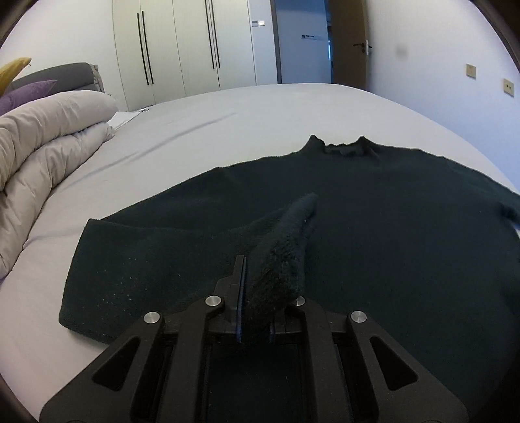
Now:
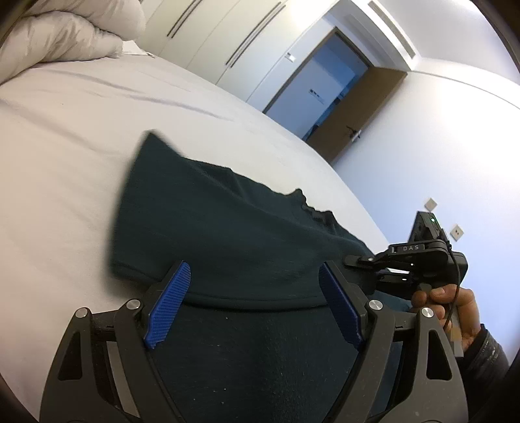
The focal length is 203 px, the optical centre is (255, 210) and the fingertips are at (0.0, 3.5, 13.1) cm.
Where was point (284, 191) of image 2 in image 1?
[298, 147]
